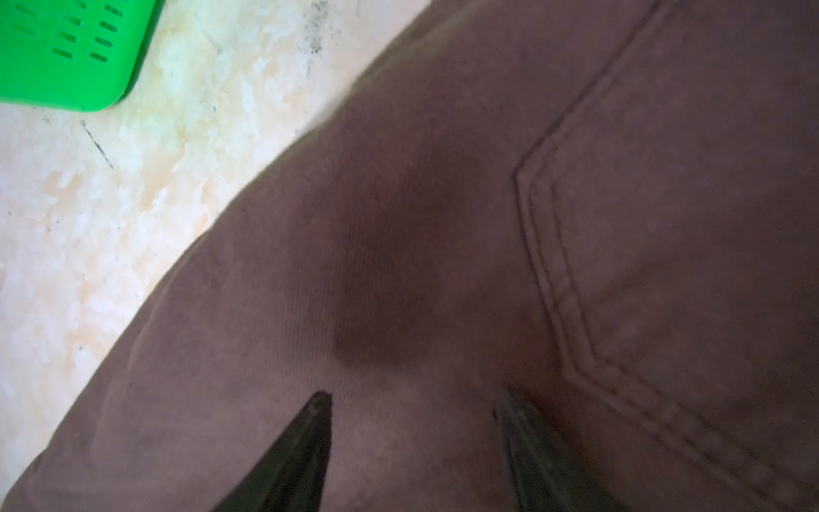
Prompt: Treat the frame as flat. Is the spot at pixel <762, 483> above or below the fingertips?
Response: The spot at pixel <762, 483> appears below the fingertips in the frame.

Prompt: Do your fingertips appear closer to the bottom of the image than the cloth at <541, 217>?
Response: Yes.

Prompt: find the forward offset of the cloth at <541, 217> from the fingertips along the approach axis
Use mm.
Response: For the fingertips to be even with the cloth at <541, 217>, the arm must advance 29 millimetres.

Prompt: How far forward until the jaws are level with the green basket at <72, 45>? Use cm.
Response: Counting only the direction the gripper points, the green basket at <72, 45> is ahead of the jaw tips by 9.5 centimetres.

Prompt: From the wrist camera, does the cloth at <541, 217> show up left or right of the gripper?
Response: Horizontally, the cloth at <541, 217> is offset from the gripper to the right.

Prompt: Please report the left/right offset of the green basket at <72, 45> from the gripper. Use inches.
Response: Measured sideways from the fingers, the position of the green basket at <72, 45> is 6.3 inches left.

